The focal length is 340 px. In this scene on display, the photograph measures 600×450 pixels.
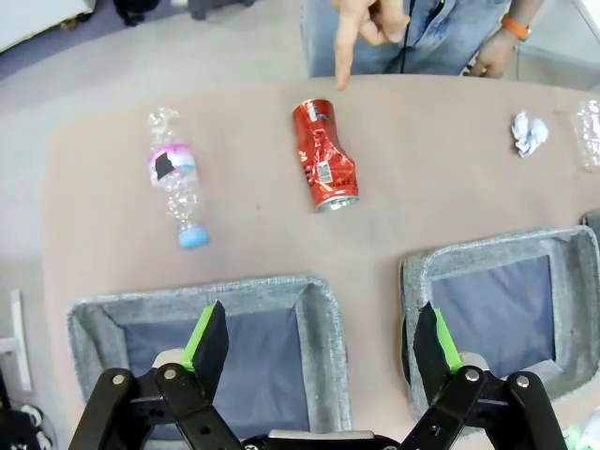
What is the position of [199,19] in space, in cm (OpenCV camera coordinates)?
(-52.8, -105.5, 142.9)

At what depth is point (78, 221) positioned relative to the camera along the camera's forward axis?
38.8 cm

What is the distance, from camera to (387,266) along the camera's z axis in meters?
0.403

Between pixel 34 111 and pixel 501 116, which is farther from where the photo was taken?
pixel 34 111

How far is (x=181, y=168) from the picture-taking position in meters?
0.356

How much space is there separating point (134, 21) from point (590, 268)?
6.630 feet

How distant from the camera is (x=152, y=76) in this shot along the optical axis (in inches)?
53.81

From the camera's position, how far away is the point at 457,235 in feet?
1.359

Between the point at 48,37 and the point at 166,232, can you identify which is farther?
the point at 48,37

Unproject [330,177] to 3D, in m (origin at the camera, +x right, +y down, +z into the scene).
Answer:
(0.029, -0.056, 0.370)

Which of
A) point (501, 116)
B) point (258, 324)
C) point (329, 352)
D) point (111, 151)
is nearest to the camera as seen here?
point (329, 352)

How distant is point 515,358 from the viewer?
38.6 centimetres

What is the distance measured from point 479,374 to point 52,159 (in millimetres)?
549

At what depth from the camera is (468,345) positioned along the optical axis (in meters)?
0.386

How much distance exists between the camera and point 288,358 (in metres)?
0.372

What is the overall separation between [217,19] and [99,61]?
647 millimetres

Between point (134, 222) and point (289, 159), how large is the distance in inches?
8.33

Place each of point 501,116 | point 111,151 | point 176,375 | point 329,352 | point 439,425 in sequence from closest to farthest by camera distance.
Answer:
1. point 439,425
2. point 176,375
3. point 329,352
4. point 111,151
5. point 501,116

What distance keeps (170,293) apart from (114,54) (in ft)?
5.480

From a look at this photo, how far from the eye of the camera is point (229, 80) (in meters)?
1.369

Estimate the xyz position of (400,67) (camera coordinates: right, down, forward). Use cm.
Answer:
(17.9, -29.8, 56.4)

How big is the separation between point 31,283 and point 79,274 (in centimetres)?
125.1
